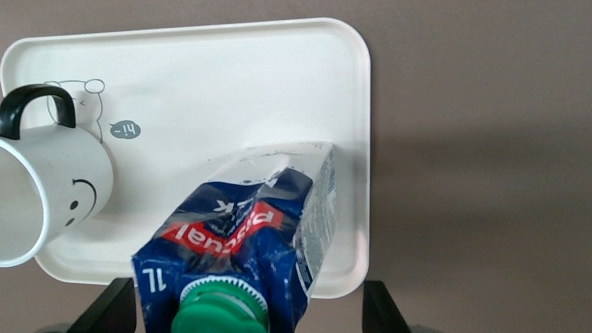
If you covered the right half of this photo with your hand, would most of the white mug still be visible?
Yes.
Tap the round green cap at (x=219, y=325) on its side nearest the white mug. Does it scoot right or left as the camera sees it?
Right.
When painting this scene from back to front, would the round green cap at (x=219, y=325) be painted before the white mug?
No.
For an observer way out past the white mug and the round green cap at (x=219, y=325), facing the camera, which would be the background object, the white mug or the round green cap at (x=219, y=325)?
The round green cap.
